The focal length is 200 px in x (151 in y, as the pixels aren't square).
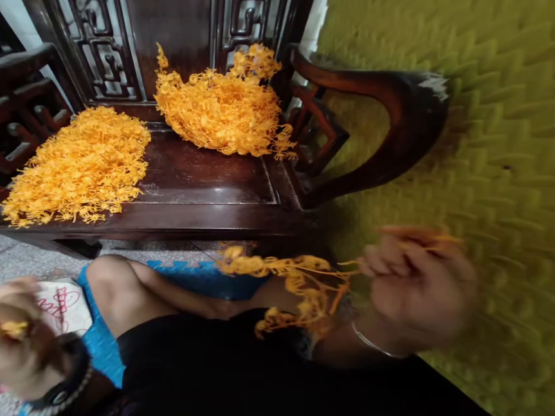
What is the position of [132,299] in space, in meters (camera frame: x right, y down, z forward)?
(-0.318, 0.282, 0.388)

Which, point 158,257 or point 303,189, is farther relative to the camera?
point 158,257

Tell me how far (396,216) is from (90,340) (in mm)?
750

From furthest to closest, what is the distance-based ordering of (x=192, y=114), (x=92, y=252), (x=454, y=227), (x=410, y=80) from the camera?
(x=92, y=252)
(x=192, y=114)
(x=454, y=227)
(x=410, y=80)

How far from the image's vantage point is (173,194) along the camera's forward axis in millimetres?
381

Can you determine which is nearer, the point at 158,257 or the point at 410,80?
the point at 410,80

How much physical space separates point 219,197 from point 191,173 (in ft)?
0.37

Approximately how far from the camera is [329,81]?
13.93 inches

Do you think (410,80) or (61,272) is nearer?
(410,80)

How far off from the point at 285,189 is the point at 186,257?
422mm

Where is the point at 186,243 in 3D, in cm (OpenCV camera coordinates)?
(-30.3, 16.3, 64.2)

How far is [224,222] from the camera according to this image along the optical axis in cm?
36.9

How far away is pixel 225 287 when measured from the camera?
582 mm

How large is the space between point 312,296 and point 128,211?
0.35 meters

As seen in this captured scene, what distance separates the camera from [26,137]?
0.27 metres

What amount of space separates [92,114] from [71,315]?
2.220 feet

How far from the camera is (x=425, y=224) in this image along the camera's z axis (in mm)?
340

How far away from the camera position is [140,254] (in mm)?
562

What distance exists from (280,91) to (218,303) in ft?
2.41

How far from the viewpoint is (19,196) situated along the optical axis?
0.24 m

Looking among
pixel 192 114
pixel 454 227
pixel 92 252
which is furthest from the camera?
pixel 92 252

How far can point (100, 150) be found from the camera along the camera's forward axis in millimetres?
291

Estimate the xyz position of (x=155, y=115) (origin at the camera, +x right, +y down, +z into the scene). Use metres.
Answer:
(-0.355, -0.372, 0.525)
